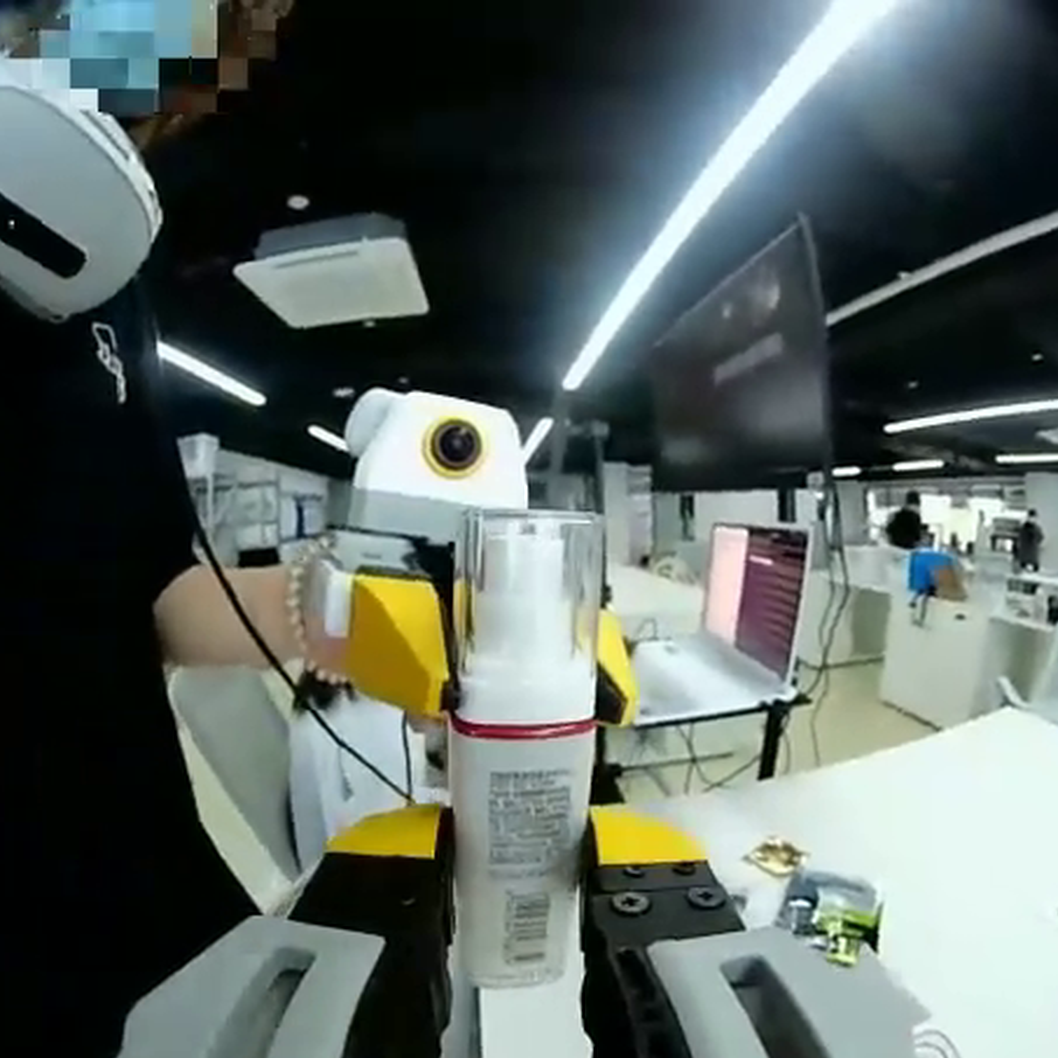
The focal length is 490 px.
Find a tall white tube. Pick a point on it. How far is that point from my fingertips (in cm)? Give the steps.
Where the fingertips would meet: at (560, 784), depth: about 12.8 cm
Tall white tube: at (529, 566), depth: about 8.7 cm
Ahead = object depth - fingertip depth = 8.7 - 12.8 = -4.1 cm
Right of the fingertips: about -1.0 cm
Down from the fingertips: about -5.8 cm
Straight-line distance = sqrt(ahead^2 + right^2 + down^2) = sqrt((-4.1)^2 + (-1.0)^2 + (-5.8)^2) = 7.2 cm
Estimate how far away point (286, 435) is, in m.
5.15
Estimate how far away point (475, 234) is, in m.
2.25
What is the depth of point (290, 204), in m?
1.48
